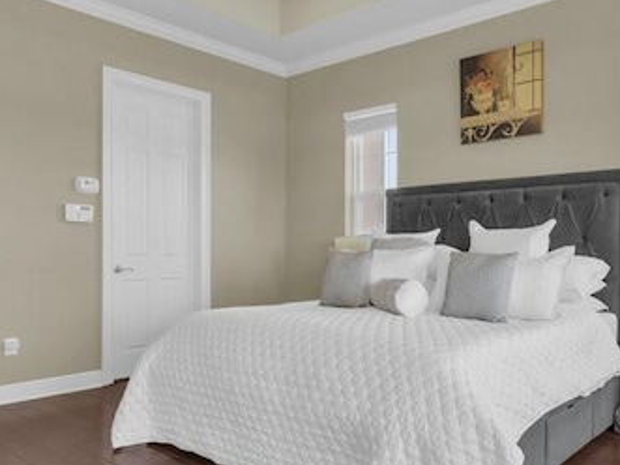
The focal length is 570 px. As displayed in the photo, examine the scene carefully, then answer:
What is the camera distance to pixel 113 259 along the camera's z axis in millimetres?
4439

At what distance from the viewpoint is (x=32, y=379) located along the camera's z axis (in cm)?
398

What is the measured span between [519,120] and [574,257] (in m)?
1.12

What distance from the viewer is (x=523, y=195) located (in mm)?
3948

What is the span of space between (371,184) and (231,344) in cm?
275

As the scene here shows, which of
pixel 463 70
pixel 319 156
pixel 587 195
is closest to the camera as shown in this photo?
pixel 587 195

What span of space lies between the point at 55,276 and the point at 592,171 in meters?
3.76

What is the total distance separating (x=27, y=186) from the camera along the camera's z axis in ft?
13.1

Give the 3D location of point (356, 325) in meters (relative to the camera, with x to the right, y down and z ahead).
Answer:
(0.21, 0.42, 2.54)

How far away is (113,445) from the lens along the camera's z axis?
9.61ft

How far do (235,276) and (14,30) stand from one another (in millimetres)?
2554

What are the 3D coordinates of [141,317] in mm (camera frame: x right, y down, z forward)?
(-1376, 707, 4667)

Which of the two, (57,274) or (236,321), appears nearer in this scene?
(236,321)

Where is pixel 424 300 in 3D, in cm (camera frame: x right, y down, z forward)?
(62, 37, 302)

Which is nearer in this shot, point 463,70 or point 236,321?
point 236,321

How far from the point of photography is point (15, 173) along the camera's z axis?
396 centimetres

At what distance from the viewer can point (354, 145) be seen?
17.1ft

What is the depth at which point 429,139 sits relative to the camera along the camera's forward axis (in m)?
4.58

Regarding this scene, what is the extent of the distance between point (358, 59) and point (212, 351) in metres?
3.31

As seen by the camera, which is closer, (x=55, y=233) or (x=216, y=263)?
(x=55, y=233)

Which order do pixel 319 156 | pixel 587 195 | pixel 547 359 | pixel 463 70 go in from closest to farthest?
1. pixel 547 359
2. pixel 587 195
3. pixel 463 70
4. pixel 319 156

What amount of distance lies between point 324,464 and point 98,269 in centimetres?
278

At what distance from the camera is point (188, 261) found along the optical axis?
16.5 ft
